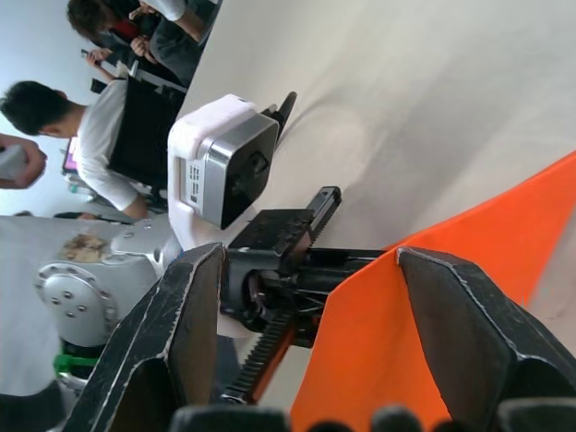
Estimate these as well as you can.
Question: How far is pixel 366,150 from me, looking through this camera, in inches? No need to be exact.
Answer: Roughly 9 inches from the viewpoint.

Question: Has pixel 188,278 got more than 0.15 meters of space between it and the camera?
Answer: no

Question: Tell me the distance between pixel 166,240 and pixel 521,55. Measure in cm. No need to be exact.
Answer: That's roughly 19 centimeters.

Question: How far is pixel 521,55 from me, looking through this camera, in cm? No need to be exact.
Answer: 16 centimeters.

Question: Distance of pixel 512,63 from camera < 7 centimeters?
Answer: no

